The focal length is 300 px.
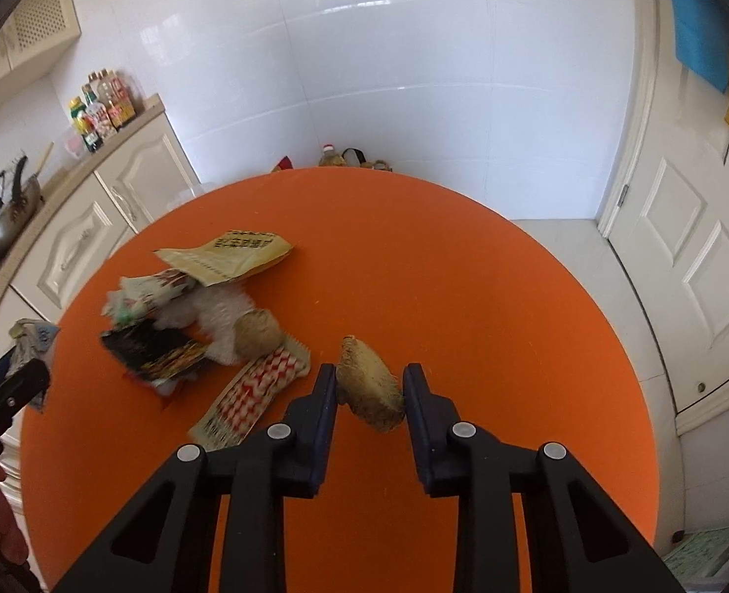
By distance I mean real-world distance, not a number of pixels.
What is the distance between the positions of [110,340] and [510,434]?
25.4 centimetres

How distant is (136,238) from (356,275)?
30.2 cm

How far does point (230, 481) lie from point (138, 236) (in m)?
0.355

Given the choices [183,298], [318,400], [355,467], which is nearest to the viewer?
[318,400]

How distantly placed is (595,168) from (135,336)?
1.444m

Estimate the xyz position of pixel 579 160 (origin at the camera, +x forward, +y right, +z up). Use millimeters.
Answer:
(899, 849, 537)

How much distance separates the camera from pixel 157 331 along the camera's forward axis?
0.173 meters

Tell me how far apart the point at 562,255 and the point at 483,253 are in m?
1.124

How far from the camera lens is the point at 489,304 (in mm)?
160

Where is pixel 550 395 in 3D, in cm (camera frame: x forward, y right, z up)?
(12.3, 9.0, -4.8)

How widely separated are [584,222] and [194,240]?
4.891 ft

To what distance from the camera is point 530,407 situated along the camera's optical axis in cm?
12.2

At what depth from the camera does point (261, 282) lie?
20.1 cm

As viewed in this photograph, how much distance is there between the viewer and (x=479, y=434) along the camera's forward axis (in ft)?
0.249

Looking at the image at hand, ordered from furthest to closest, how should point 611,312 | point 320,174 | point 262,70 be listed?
point 611,312, point 262,70, point 320,174

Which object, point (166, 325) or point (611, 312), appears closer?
point (166, 325)

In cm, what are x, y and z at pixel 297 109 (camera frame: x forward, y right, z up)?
(85.8, -22.4, 61.7)

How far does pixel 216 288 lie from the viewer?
174 mm

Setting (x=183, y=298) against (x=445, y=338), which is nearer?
(x=445, y=338)

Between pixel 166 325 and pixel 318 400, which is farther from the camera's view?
pixel 166 325

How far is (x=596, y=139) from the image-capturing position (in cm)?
80.6

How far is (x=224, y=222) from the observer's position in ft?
0.857

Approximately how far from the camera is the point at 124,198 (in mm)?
693
